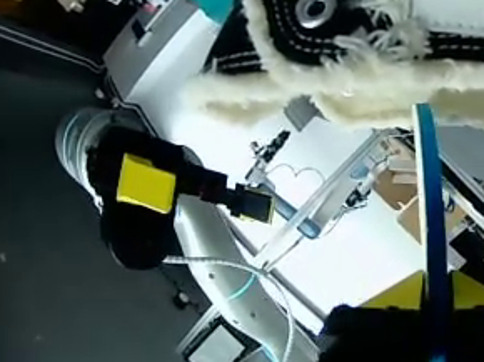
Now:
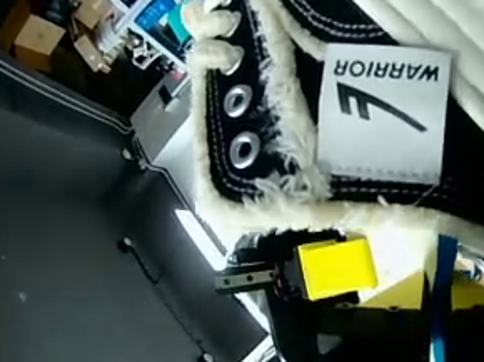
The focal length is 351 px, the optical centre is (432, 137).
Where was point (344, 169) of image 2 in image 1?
[443, 25]
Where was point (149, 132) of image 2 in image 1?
[121, 69]
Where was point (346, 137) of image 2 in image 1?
out of view
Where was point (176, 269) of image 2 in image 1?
hidden
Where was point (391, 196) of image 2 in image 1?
out of view
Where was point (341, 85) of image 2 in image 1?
out of view
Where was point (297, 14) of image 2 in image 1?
out of view
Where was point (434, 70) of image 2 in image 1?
out of view
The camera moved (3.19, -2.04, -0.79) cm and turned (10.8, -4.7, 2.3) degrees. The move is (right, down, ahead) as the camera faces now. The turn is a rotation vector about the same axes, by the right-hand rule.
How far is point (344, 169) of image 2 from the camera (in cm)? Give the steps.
Same point in image 1: (443, 25)
Lens distortion: small
With the camera's turn undone = (443, 25) rotated by (-10.8, 4.7, -2.3) degrees = (468, 93)
Shift in x = 468 − 344 = 124 px
Pixels from centre = 468 − 432 = 36 px
Depth = (focal length × move right − pixels from centre × move ahead) / shift = (351 × 3.19 − 36 × (-0.79)) / 124 = (1119.69 − (-28.44)) / 124 = 1148.13 / 124 = 9.3 cm
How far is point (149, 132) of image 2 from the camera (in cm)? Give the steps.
Same point in image 1: (121, 69)
Lens distortion: too large to triangulate
Estimated depth ≈ 291.9 cm
